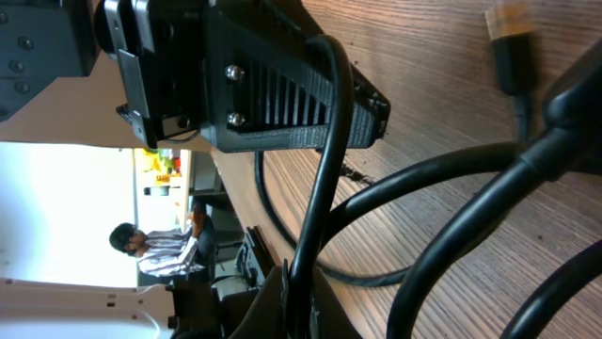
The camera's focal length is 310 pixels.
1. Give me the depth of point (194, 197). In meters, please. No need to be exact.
2.19 meters.
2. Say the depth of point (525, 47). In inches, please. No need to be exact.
6 inches.
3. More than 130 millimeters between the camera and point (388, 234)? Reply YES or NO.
YES.
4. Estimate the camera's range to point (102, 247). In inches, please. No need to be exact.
96 inches.
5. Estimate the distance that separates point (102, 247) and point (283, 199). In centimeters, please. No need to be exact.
261 centimeters.
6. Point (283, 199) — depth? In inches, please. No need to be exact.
17 inches.
